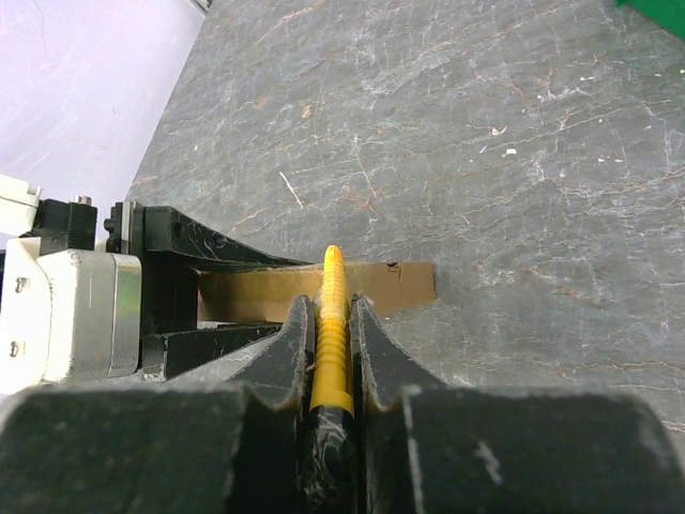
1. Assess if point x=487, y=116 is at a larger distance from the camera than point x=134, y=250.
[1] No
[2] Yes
2
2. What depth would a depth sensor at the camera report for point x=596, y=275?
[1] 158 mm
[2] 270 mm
2
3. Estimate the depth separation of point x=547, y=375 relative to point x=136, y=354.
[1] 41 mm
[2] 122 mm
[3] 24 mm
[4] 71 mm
2
